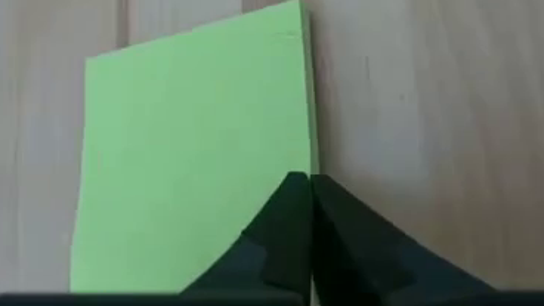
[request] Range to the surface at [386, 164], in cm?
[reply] ~11.8 centimetres
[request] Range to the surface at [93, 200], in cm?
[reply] ~15.3 centimetres
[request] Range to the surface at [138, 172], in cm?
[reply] ~14.6 centimetres
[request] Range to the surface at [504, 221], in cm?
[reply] ~10.7 centimetres
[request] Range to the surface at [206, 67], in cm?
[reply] ~13.6 centimetres
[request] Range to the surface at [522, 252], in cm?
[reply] ~10.6 centimetres
